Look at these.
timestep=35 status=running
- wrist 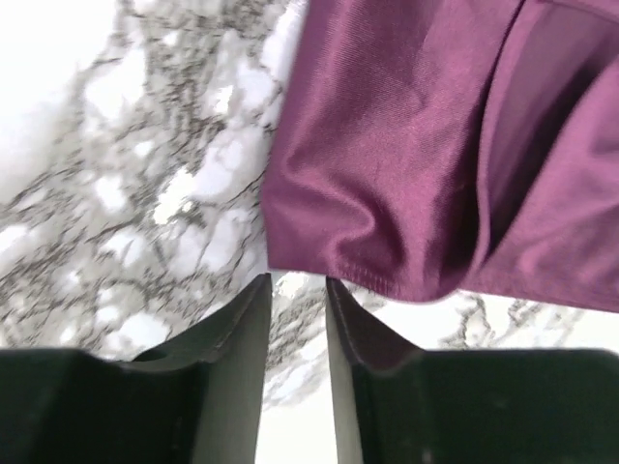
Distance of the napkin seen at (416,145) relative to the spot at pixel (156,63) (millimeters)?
Looks like 105 mm.
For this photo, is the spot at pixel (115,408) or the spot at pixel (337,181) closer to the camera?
The spot at pixel (115,408) sits closer.
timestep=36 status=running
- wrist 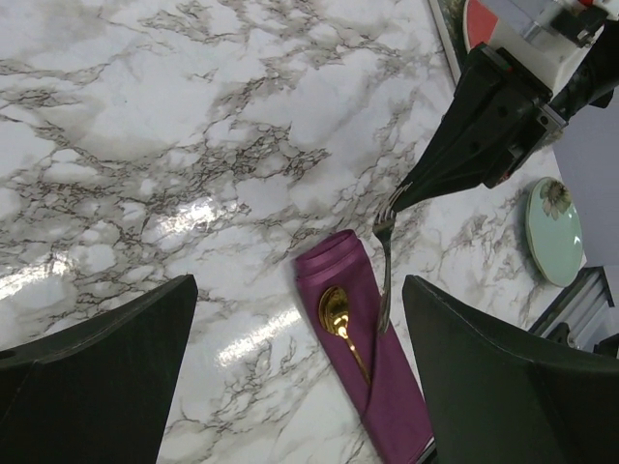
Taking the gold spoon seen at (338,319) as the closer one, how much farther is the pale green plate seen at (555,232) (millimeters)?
It's 312 mm deeper.
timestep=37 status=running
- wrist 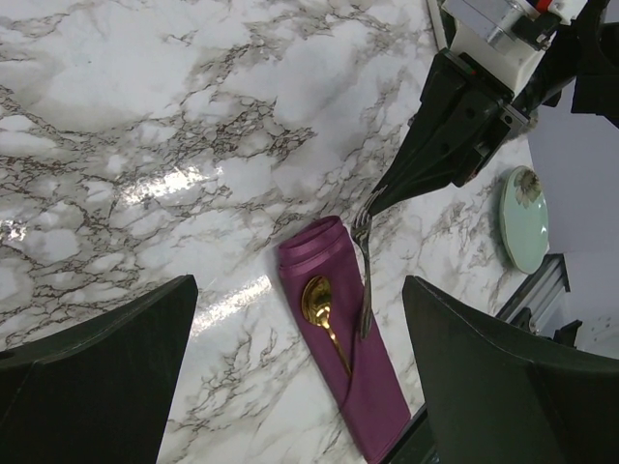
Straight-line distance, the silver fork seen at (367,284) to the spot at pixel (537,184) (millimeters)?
Estimated: 526 mm.
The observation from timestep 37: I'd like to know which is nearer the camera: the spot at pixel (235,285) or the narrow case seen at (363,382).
The spot at pixel (235,285), I think.
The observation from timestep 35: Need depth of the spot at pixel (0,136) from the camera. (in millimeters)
I'd say 140 mm.
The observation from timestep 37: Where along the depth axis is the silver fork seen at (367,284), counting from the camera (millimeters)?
The depth is 404 mm.
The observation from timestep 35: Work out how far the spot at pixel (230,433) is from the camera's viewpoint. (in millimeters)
About 86 mm from the camera.
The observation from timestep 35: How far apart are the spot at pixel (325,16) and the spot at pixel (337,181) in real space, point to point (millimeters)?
Just about 59 mm.
